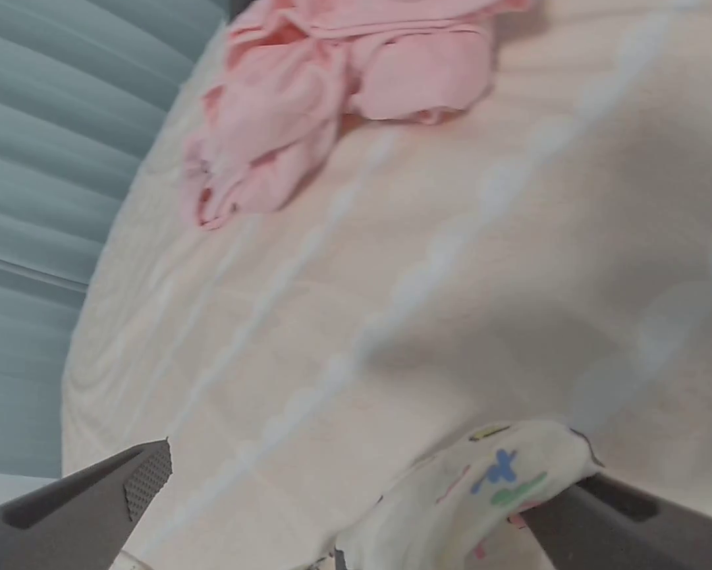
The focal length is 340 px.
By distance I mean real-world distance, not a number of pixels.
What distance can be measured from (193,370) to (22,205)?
1.229 meters

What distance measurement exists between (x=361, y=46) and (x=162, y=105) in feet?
3.825

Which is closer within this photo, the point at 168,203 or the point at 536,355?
the point at 536,355

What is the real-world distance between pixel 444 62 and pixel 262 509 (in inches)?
9.62

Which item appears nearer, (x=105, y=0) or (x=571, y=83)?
(x=571, y=83)

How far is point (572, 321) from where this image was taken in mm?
101

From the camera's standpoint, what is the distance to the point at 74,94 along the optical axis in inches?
30.62

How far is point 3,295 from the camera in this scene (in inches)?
36.35

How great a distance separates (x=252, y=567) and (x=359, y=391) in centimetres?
13.5

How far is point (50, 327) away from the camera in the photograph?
1.104m

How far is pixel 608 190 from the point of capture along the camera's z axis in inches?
3.92

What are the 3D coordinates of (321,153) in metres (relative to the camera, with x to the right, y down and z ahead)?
(-0.021, -0.082, 0.202)

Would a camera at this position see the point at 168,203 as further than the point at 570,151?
Yes

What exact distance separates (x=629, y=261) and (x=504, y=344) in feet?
0.161

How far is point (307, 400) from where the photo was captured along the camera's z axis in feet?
0.553

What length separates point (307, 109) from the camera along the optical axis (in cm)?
16.9

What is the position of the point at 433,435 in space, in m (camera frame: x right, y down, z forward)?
(0.030, 0.056, 0.122)

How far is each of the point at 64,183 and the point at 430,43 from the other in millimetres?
1318

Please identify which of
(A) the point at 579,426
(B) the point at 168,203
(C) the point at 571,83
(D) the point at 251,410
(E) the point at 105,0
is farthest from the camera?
(E) the point at 105,0

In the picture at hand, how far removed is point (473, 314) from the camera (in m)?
0.124

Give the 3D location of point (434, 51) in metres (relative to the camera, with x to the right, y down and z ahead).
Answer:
(0.037, -0.101, 0.130)

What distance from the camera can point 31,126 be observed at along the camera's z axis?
2.424 ft

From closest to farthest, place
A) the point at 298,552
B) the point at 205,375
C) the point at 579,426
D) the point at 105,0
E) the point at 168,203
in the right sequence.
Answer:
the point at 579,426 < the point at 298,552 < the point at 205,375 < the point at 168,203 < the point at 105,0
